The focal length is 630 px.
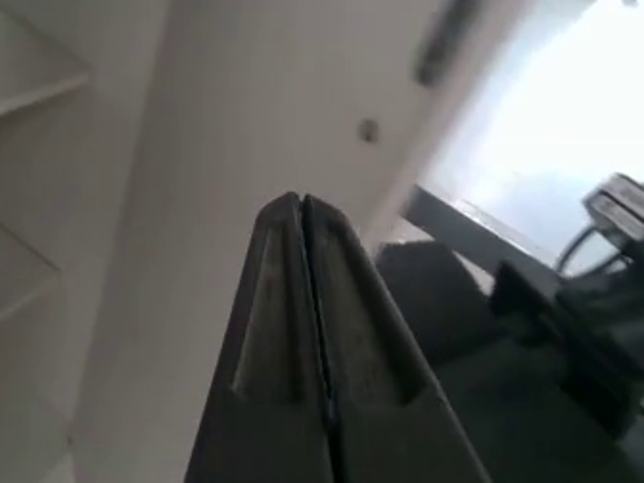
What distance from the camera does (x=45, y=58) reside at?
46.9 centimetres

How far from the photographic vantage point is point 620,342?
0.337 meters

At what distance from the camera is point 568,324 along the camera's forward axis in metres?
0.348

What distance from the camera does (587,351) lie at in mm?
340

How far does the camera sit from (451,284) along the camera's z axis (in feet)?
1.146

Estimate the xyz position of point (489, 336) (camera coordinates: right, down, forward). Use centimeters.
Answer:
(8.5, 4.9, 33.2)

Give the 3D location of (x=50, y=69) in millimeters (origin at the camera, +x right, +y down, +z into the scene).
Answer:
(-211, -134, 463)

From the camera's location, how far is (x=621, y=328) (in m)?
0.341

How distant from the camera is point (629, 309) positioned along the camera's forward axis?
0.349 meters

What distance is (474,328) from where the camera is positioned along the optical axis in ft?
1.087

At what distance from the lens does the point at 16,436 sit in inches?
29.27
